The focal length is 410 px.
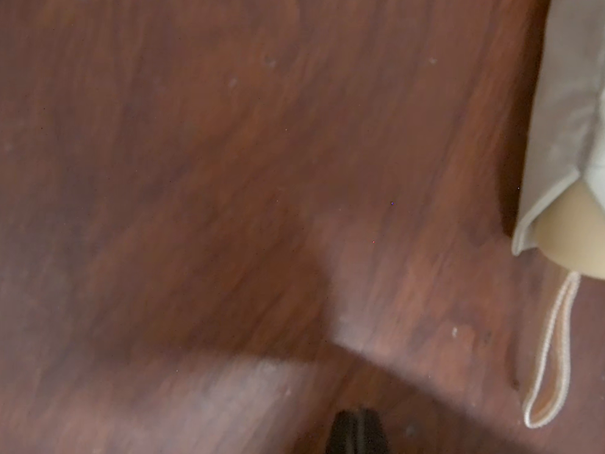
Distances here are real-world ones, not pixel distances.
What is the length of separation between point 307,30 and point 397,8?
0.022 metres

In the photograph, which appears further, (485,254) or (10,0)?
(485,254)

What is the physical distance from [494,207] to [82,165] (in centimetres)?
10.1

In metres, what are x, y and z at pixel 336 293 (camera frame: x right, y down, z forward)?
(0.010, 0.016, 0.110)

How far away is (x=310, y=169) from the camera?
0.098 meters

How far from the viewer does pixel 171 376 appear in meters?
0.110

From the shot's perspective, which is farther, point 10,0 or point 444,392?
point 444,392

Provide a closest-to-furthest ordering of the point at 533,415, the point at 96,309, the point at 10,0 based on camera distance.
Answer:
1. the point at 10,0
2. the point at 96,309
3. the point at 533,415

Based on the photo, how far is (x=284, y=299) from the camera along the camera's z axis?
10.8cm

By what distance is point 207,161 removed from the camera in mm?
94

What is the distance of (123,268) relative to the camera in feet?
0.327

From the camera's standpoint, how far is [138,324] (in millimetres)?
105

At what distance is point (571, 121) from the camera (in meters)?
0.080

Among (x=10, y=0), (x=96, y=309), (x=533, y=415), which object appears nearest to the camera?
(x=10, y=0)

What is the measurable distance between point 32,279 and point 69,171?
0.078 feet

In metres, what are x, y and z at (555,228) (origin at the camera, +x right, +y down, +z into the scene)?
(0.060, 0.001, 0.090)

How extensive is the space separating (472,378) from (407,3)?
105 millimetres

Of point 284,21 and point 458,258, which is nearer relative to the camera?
point 284,21

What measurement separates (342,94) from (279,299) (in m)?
0.051

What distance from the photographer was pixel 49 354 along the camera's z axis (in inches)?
4.08

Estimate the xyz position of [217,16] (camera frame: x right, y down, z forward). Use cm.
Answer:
(-1.7, -4.1, 8.5)

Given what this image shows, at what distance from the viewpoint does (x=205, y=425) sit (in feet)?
0.382

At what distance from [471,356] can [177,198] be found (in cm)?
9.6
